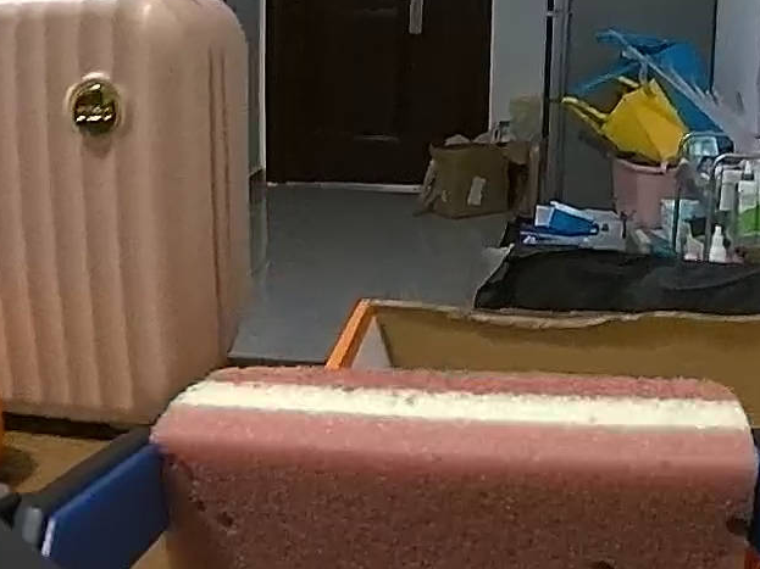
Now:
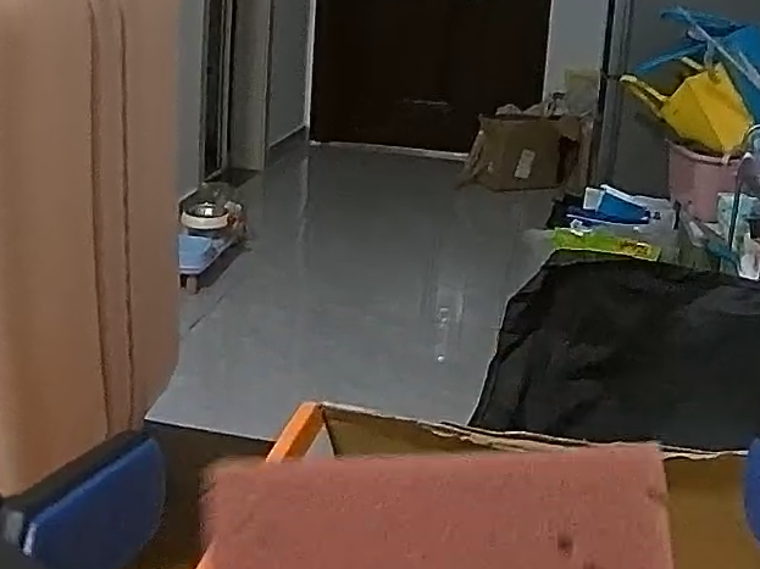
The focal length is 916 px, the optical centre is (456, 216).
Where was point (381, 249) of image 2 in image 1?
[345, 277]
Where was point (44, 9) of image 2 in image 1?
[186, 44]
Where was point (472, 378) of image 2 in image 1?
hidden
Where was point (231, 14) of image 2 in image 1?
hidden
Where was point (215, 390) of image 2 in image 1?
hidden
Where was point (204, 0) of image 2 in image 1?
hidden
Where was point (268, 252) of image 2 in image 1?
hidden
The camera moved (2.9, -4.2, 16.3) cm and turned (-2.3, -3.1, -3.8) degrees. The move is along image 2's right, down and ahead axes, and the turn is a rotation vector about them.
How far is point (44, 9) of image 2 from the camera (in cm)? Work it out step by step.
Same point in image 1: (186, 44)
Lens distortion: too large to triangulate
Estimated depth ≈ 26.1 cm
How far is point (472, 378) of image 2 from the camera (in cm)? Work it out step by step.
Same point in image 1: hidden, so can't triangulate
Estimated depth ≈ 224.7 cm
